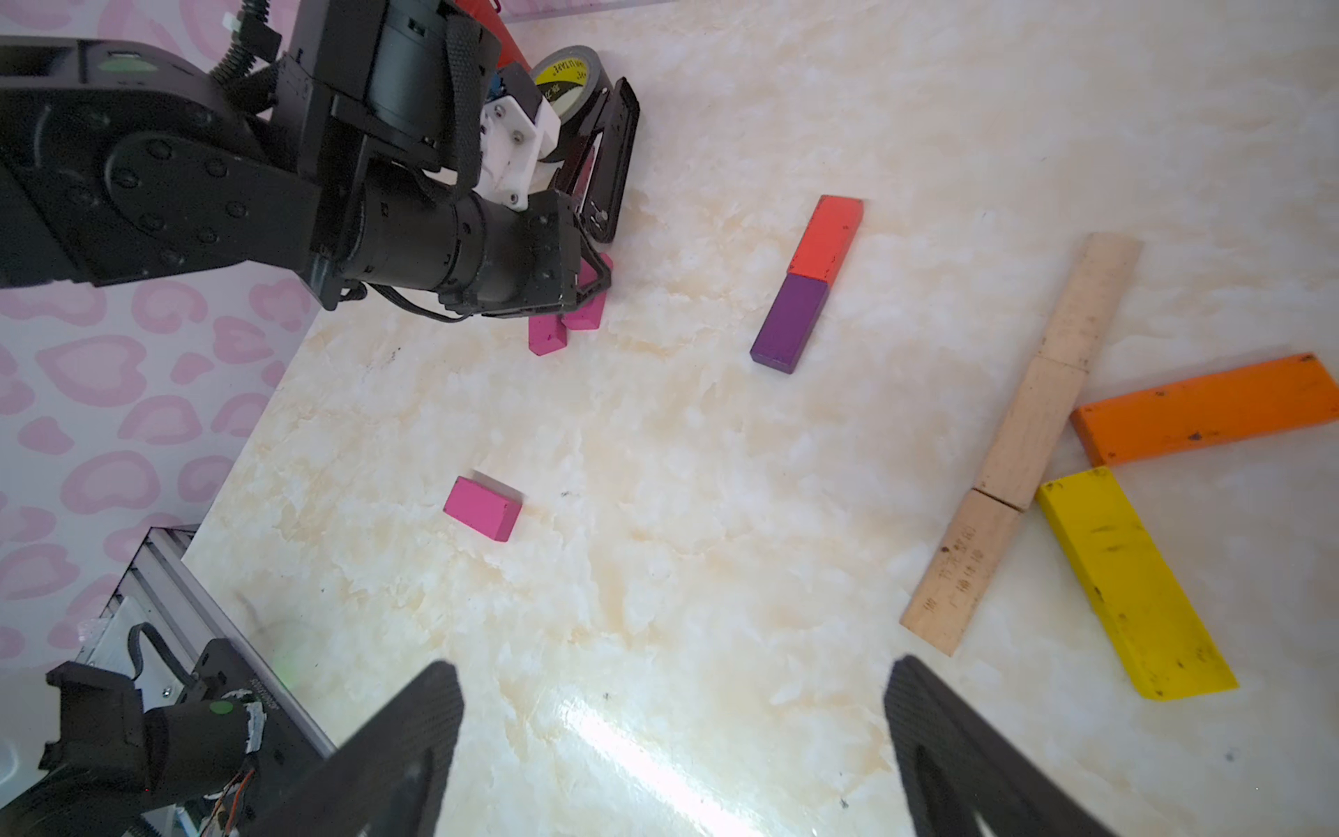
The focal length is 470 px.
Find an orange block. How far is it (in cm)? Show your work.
Pixel: (820, 254)
Edges: (809, 277), (846, 198)
Span in the image = √((846 − 809)² + (277 − 198)²) = 87 px
Actual span ≈ 6.0 cm
Distance from the camera = focal length × actual span ÷ span in the image = 470 × 6.0 ÷ 87 = 32.4 cm
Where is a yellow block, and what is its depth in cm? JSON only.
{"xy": [1155, 629], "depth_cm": 20.2}
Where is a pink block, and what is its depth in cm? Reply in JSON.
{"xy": [476, 507], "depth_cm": 36.1}
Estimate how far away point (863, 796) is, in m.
0.233
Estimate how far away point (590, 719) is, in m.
0.295
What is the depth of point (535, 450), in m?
0.375
